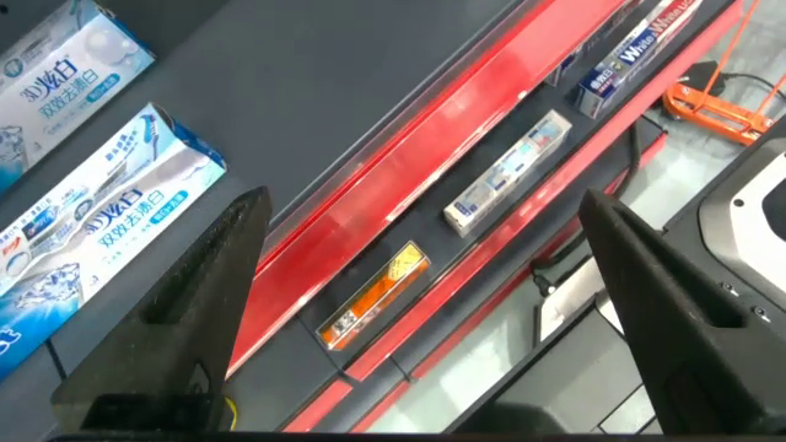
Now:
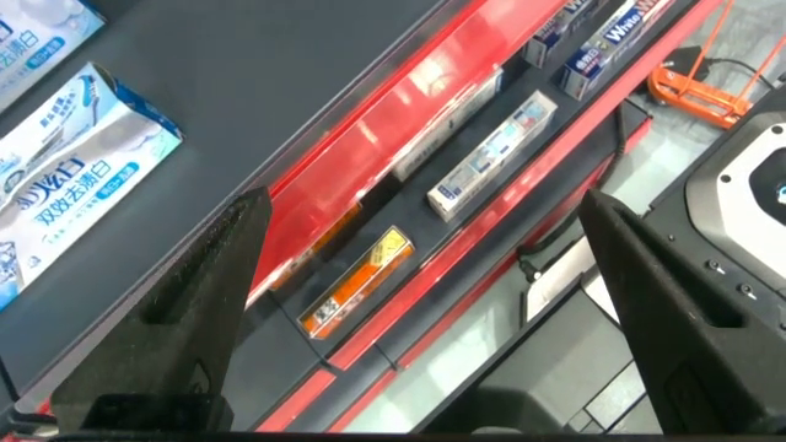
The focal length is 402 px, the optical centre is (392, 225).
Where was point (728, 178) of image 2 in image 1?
[742, 202]
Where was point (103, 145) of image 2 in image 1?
[160, 177]
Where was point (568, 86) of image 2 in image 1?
[582, 105]
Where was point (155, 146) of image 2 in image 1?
[203, 176]
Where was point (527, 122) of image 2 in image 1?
[542, 140]
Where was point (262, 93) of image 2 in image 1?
[300, 128]
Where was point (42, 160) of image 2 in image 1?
[108, 191]
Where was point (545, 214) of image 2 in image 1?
[559, 228]
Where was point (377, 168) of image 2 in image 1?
[405, 195]
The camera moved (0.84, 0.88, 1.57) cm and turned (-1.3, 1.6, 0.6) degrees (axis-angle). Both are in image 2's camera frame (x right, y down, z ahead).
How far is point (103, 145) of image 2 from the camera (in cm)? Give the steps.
Same point in image 1: (160, 177)
Lens distortion: small
Corrected for the turn = (160, 177) rotated by (1.3, -1.6, -0.6) degrees = (144, 169)
Shift in x = 144 - 103 = 41 px
Pixels from centre = 144 - 392 = -248 px
Depth = (focal length * move right - pixels from centre * move ahead) / shift = (402 * 0.84 - (-248) * 1.57) / 41 = (337.68 - (-389.36)) / 41 = 727.04 / 41 = 17.7 cm
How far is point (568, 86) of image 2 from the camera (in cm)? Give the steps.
Same point in image 1: (582, 105)
Lens distortion: small
Corrected for the turn = (582, 105) rotated by (1.3, -1.6, -0.6) degrees = (568, 95)
Shift in y = 95 - 86 = 9 px, too small to triangulate
Depth: about 61.0 cm
